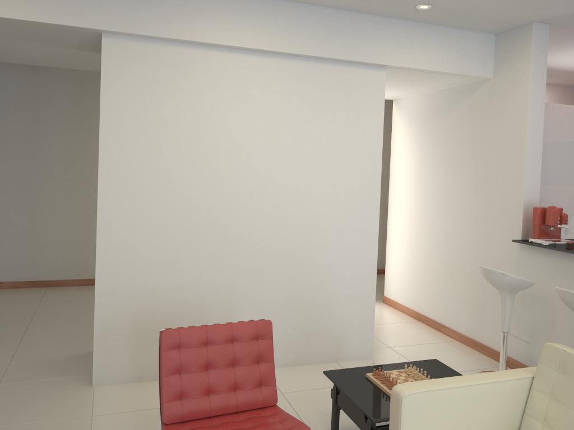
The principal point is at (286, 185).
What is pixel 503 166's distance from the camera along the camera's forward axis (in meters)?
4.78

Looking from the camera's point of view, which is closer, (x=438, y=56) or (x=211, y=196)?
(x=211, y=196)

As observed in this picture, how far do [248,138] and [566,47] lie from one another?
3673 millimetres

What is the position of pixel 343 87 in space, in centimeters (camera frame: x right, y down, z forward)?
(52, -89, 450)

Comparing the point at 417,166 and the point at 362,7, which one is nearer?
the point at 362,7

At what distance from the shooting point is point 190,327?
115 inches

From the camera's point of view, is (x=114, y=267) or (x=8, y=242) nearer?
(x=114, y=267)

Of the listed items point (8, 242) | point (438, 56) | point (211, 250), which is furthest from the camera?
point (8, 242)

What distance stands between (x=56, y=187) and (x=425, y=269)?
16.5 feet

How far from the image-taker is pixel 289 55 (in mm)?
4315

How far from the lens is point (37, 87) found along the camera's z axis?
6.74 meters

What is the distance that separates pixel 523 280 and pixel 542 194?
1.22m

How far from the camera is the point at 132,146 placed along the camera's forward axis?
12.8 ft

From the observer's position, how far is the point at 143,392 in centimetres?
384

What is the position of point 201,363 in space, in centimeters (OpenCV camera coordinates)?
(-50, 104, 289)

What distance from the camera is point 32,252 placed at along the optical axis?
6818 millimetres

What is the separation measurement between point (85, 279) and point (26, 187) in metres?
1.51

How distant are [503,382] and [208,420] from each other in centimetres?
161

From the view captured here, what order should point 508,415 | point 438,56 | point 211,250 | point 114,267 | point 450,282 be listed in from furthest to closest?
point 450,282, point 438,56, point 211,250, point 114,267, point 508,415

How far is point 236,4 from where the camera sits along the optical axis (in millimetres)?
4051

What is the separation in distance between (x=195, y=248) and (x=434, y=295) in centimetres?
305

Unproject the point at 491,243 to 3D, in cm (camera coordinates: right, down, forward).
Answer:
(202, 57, 491)

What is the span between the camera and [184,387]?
2.82 m
